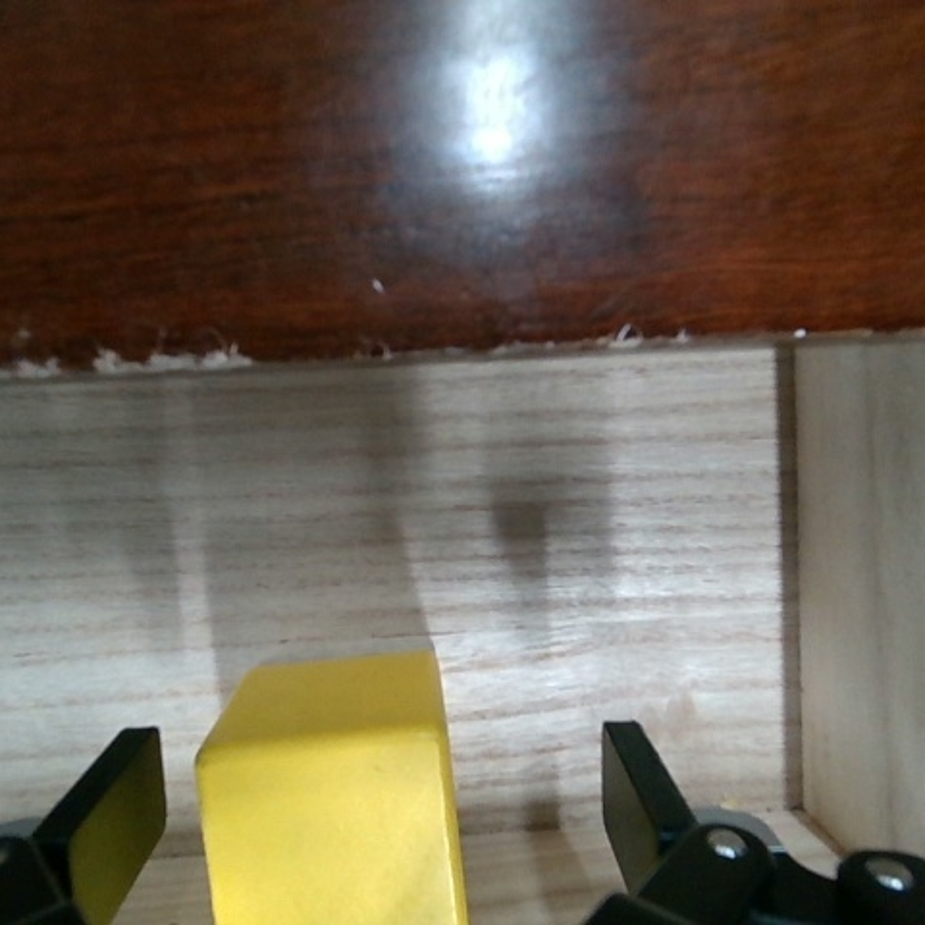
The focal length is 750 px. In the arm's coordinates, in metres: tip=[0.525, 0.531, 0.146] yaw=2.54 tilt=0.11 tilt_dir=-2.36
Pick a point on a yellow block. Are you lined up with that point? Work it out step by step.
Yellow block: pixel (322, 766)
Going straight down, the gripper lands at: (383, 736)
Error right in the picture: about -0.010 m
Error up in the picture: about 0.003 m
Picture right, in the arm's axes = (cos(yaw), sin(yaw)) = (cos(2.54), sin(2.54)) = (-0.824, 0.566)
Picture up, in the arm's axes = (-sin(yaw), cos(yaw)) = (-0.566, -0.824)
Move = error right * picture right + error up * picture up = -0.010 * (-0.824, 0.566) + 0.003 * (-0.566, -0.824) = (0.007, -0.008) m
Goal = tip + move = (0.525, 0.531) + (0.007, -0.008) = (0.532, 0.523) m
Length of the move = sqrt(0.007^2 + (-0.008)^2) = 0.011 m
Lined up (within 0.02 m)? 0.011 < 0.02, so yes
